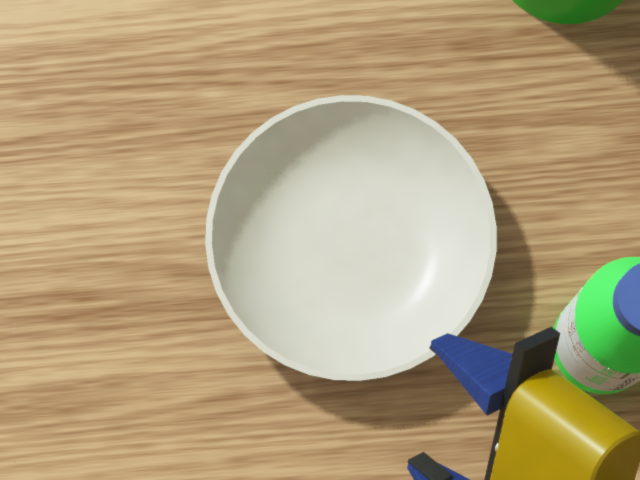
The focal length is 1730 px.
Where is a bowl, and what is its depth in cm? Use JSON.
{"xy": [350, 237], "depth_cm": 84.4}
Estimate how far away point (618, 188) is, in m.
0.852
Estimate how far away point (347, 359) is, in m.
0.819
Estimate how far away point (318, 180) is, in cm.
85.0
